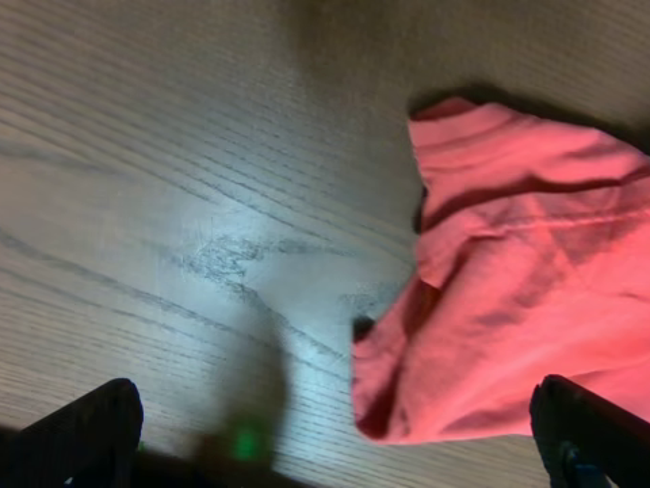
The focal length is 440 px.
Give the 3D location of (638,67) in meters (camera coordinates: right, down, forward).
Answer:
(0.170, -0.096, 0.232)

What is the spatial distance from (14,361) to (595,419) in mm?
331

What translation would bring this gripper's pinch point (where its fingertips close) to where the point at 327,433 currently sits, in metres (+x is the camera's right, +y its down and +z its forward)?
(0.000, 0.101, 0.217)

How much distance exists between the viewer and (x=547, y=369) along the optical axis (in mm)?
272

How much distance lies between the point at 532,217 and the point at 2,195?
30.0cm

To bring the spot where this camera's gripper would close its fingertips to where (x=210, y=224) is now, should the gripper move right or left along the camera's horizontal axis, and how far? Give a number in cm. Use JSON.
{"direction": "left", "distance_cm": 6.8}

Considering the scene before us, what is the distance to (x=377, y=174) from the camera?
0.821 feet

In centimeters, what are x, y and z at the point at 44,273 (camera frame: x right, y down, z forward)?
(-16.9, 1.8, 26.8)

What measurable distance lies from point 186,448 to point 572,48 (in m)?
0.350

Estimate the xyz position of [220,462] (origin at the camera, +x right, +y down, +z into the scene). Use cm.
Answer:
(-7.6, 15.9, 32.0)

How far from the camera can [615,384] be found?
285mm

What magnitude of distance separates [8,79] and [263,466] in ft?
0.953

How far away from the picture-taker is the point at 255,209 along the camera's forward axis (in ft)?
0.840

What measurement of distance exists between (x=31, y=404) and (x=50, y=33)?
236mm

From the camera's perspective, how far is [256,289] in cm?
27.3

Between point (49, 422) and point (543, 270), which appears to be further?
point (543, 270)

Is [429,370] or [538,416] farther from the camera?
[429,370]

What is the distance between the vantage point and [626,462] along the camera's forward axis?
6.5 centimetres

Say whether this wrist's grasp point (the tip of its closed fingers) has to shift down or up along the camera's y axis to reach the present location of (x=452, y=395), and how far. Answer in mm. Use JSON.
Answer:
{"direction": "down", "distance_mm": 58}

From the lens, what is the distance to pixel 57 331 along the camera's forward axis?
0.281m

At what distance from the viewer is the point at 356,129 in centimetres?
24.1

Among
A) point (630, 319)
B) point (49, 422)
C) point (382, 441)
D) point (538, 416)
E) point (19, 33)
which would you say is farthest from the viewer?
point (382, 441)

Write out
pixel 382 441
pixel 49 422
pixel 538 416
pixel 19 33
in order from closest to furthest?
pixel 49 422 < pixel 538 416 < pixel 19 33 < pixel 382 441

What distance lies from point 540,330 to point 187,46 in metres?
0.251

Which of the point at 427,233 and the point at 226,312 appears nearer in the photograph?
the point at 427,233

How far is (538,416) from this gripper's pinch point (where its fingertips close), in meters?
0.045

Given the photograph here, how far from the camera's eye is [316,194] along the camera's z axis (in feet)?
0.833
